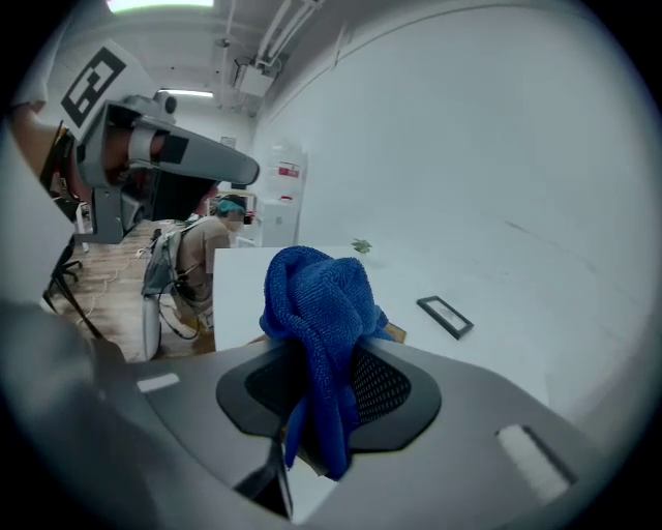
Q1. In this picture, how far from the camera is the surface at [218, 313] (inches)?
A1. 9in

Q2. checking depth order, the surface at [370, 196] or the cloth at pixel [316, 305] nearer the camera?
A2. the cloth at pixel [316, 305]

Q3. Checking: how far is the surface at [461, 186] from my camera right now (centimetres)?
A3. 38cm

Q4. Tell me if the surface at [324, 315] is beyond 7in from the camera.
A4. no

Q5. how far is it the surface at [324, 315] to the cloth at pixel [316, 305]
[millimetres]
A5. 8mm

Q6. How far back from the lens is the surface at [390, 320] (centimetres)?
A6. 33cm

